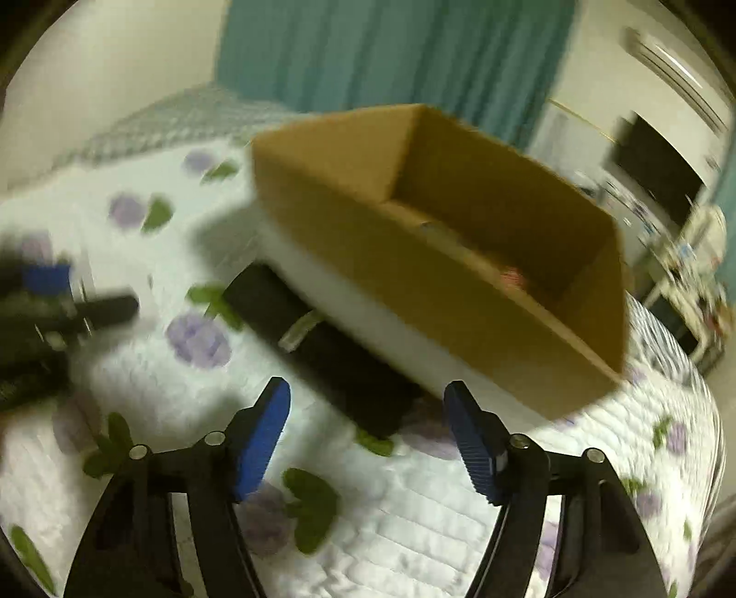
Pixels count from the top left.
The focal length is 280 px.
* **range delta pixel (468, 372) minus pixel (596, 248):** -6.5 cm.
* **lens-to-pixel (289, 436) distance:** 14.2 cm.
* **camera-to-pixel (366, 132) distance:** 18.9 cm.
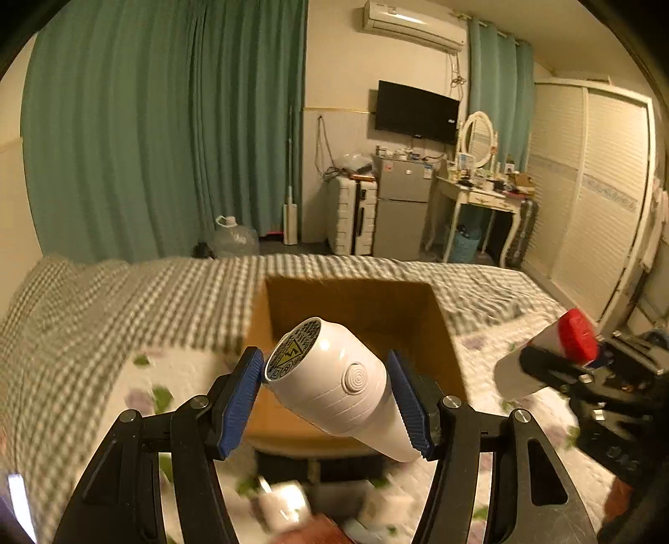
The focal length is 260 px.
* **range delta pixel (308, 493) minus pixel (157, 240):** -113.3 cm.
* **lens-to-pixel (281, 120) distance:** 172.6 cm.
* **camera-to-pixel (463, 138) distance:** 169.4 cm.
